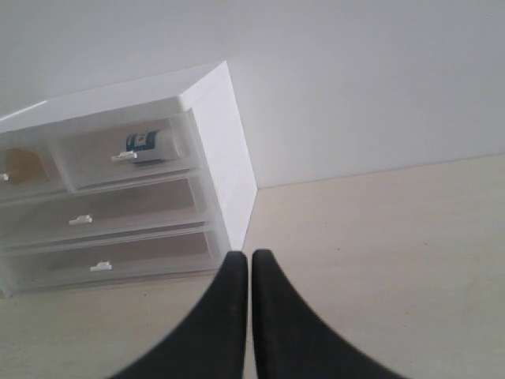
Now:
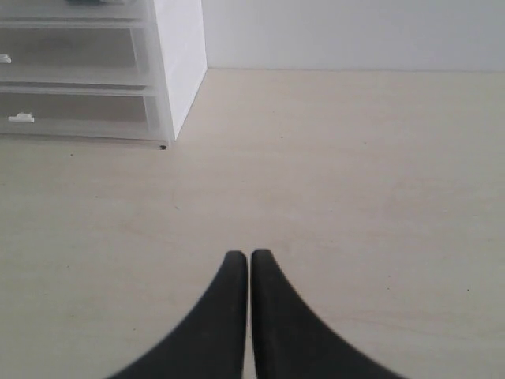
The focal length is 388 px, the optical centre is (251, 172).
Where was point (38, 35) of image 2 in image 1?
[112, 194]
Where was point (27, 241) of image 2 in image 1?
out of view
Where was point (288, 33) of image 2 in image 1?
[326, 147]
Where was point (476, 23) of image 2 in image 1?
out of view
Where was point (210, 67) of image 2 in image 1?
[260, 188]
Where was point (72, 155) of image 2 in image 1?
[145, 295]
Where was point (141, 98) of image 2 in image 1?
[202, 233]
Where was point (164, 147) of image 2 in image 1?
hidden
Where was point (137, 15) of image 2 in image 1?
[192, 165]
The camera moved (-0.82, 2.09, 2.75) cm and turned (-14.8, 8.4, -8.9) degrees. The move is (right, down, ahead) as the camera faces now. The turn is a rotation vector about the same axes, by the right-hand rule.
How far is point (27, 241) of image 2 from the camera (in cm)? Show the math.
Match in image 1: out of view, so can't triangulate
Estimated depth ≈ 35.8 cm
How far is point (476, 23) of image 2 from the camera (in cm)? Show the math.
Match in image 1: out of view, so can't triangulate
Estimated depth ≈ 58.2 cm
